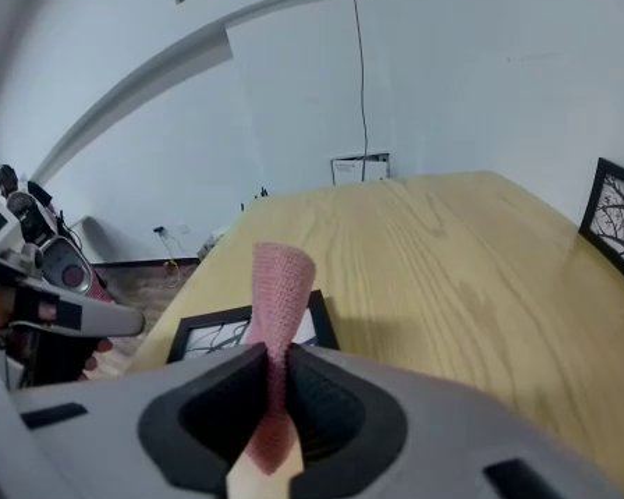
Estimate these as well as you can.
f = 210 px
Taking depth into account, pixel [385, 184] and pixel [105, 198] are 219.0cm apart.
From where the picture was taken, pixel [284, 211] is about 40.2cm away.
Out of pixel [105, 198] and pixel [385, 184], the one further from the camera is pixel [105, 198].
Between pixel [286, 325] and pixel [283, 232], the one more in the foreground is pixel [286, 325].
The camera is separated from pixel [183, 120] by 96.5cm.
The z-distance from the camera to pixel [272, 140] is 95.2cm.
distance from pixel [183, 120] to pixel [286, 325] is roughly 138.6cm
